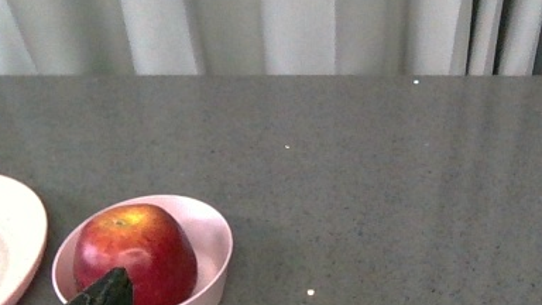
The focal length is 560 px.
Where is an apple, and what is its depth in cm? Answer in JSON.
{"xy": [137, 236], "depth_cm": 35.2}
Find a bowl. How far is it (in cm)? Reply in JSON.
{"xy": [209, 235], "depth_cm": 42.0}
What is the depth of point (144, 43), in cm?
71.0
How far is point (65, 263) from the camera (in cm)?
38.5
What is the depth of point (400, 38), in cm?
71.9
